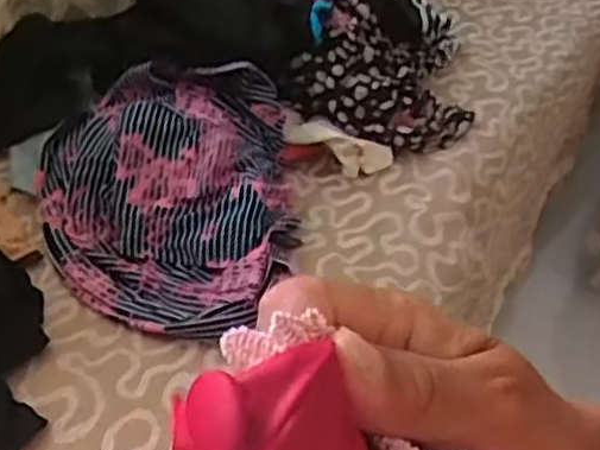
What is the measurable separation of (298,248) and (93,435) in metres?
0.263

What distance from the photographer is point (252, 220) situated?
697 millimetres

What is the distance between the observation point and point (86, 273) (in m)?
0.677

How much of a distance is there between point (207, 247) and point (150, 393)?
0.520ft

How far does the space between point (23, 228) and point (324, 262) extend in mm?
280

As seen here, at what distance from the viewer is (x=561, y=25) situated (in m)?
1.090

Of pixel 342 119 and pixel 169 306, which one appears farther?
pixel 342 119

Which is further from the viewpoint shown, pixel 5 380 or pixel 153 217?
pixel 153 217

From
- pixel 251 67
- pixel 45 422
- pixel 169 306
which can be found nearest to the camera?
pixel 45 422

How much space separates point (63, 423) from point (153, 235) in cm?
20.3

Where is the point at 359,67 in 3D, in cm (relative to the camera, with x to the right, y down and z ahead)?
(6.5, -17.1, 87.4)

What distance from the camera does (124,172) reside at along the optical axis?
0.730 metres

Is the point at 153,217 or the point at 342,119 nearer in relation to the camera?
the point at 153,217

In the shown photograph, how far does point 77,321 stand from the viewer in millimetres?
647

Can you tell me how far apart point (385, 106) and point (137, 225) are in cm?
31.2

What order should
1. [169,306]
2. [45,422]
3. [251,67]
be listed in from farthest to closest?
1. [251,67]
2. [169,306]
3. [45,422]

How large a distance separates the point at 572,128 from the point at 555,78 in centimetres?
19.3

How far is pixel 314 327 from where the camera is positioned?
0.572 ft

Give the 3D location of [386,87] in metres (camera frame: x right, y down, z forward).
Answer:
(0.096, -0.150, 0.880)

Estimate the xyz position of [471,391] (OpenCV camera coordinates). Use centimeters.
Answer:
(4.5, 4.3, 19.9)

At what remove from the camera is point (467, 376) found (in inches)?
7.95

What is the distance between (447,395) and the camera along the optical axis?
193 millimetres

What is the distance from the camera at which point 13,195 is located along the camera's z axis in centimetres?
77.2
